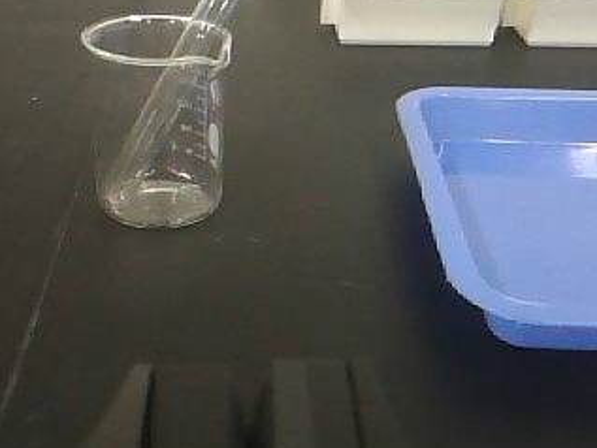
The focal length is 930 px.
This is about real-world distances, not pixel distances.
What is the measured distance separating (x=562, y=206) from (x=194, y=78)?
0.738 ft

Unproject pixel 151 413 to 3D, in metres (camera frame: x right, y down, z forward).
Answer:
(-0.016, 0.021, 0.102)

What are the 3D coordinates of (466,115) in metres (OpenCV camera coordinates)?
(0.107, -0.069, 0.598)

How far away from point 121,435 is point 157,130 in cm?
37.2

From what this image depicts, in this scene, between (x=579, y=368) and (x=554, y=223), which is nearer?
(x=579, y=368)

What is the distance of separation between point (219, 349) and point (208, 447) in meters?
0.312

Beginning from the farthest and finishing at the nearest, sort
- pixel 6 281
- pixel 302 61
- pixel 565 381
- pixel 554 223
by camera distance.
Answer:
pixel 302 61
pixel 554 223
pixel 6 281
pixel 565 381

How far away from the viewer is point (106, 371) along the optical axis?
0.388 meters

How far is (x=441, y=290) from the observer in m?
0.453

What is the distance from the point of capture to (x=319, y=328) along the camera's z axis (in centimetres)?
42.2

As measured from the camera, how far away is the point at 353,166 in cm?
56.9

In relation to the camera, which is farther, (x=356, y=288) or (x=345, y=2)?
(x=345, y=2)

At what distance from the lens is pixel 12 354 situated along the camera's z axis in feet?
1.293

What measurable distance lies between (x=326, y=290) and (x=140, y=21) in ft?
0.584

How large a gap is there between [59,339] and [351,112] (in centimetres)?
30.8

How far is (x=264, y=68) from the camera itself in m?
0.718

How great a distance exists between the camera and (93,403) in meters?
0.371

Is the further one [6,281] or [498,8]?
[498,8]

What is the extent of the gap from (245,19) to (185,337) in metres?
0.474

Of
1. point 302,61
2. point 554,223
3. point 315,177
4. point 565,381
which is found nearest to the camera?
point 565,381

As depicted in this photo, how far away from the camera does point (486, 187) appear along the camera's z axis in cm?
55.1

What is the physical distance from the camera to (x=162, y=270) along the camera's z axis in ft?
1.500

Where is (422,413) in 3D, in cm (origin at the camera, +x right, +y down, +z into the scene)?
(4.9, 7.5, 37.7)
